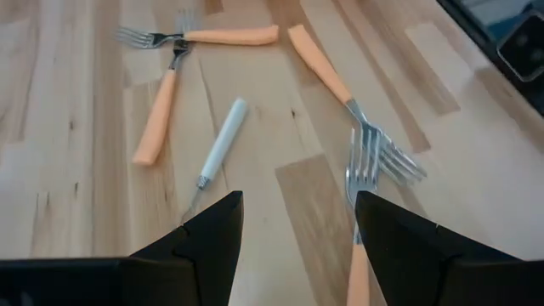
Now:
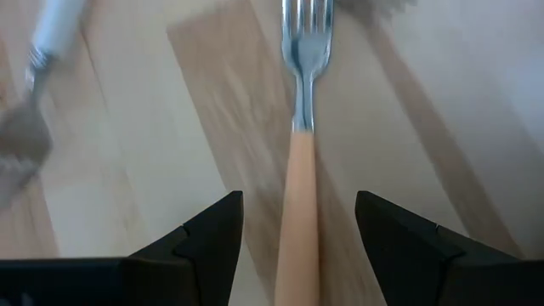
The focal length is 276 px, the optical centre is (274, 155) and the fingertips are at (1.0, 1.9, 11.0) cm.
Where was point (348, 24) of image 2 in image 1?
[387, 181]
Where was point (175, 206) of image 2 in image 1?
[274, 285]
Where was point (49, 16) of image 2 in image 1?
[211, 157]
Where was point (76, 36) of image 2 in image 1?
[220, 167]
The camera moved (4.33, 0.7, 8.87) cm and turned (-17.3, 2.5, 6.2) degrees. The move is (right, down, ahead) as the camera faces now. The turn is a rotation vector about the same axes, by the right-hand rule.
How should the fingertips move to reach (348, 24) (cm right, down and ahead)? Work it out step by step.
Same point in image 1: (387, 181)
Lens distortion: small
Corrected for the turn = (387, 181) rotated by (17.3, -2.5, -6.2) degrees = (373, 85)
Disparity in y = 85 − 24 = 61 px
Pixels from centre = 85 − 155 = -70 px
Depth = (focal length × move down − pixels from centre × move ahead) ÷ disparity = (276 × 0.7 − (-70) × 8.87) ÷ 61 = (193.2 − (-620.9)) ÷ 61 = 814.1 ÷ 61 = 13.3 cm
Right of the camera = (x − centre x) × depth ÷ focal length = (348 − 274) × 13.3 ÷ 276 = 3.6 cm
Down from the camera = (y − centre y) × depth ÷ focal length = (24 − 155) × 13.3 ÷ 276 = -6.3 cm
From the fingertips = (right, down, depth) − fingertips = (3.6, -6.3, 13.3) − (1.0, 1.9, 11.0) = (2.6, -8.2, 2.3) cm
Between the fingers? no
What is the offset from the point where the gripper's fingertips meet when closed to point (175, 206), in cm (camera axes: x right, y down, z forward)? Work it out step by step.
Same point in image 1: (274, 285)
Lens distortion: small
Corrected for the turn = (274, 285) rotated by (17.3, -2.5, -6.2) degrees = (271, 193)
Disparity in x = 271 − 175 = 96 px
Pixels from centre = 271 − 274 = -3 px
Depth = (focal length × move right − pixels from centre × move ahead) ÷ disparity = (276 × 4.33 − (-3) × 8.87) ÷ 96 = (1195.08 − (-26.61)) ÷ 96 = 1221.69 ÷ 96 = 12.7 cm
Right of the camera = (x − centre x) × depth ÷ focal length = (175 − 274) × 12.7 ÷ 276 = -4.6 cm
Down from the camera = (y − centre y) × depth ÷ focal length = (206 − 155) × 12.7 ÷ 276 = 2.3 cm
From the fingertips = (right, down, depth) − fingertips = (-4.6, 2.3, 12.7) − (1.0, 1.9, 11.0) = (-5.6, 0.4, 1.7) cm
Between the fingers? no
